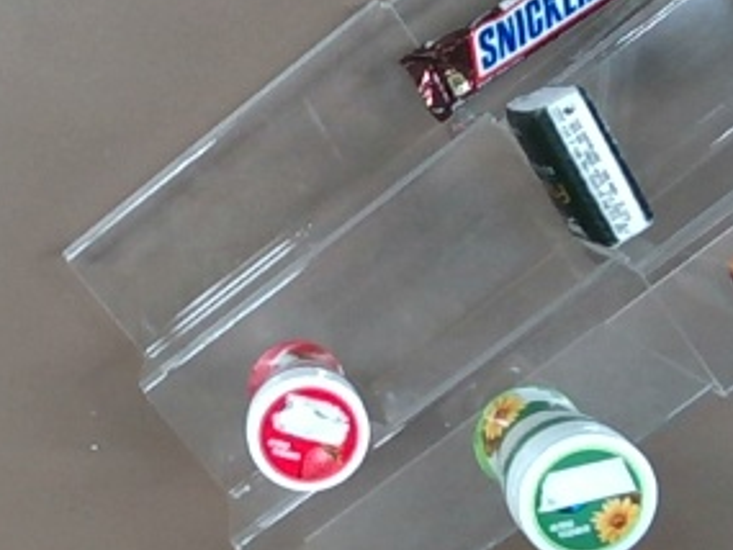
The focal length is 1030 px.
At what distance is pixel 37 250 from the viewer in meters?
0.57

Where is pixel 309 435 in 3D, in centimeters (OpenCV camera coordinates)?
(-2.3, 6.5, 40.9)

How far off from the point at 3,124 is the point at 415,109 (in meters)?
0.23

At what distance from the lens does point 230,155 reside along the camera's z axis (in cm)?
57.3

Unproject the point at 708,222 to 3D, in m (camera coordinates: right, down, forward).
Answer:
(0.162, -0.025, 0.519)

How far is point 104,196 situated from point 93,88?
60mm

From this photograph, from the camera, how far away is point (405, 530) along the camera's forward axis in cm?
54.8

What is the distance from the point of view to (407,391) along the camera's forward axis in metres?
0.60

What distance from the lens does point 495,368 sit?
0.59 meters

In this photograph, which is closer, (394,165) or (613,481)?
(613,481)

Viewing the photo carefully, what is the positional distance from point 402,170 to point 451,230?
0.05m

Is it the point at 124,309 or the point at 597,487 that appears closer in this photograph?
the point at 597,487

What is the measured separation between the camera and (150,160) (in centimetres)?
56.9

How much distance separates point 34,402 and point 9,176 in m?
0.13

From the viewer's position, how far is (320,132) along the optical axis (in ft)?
1.90

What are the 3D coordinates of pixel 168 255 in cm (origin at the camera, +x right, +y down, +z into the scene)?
(-11.3, -1.1, 57.9)

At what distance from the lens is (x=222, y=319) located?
22.31 inches

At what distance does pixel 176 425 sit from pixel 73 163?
160 mm

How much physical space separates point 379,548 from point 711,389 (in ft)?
0.61

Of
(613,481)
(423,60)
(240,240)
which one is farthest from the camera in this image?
(240,240)

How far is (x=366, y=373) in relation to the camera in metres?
0.60

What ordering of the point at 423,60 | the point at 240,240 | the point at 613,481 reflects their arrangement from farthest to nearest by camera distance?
the point at 240,240
the point at 423,60
the point at 613,481

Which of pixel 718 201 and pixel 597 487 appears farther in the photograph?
pixel 718 201
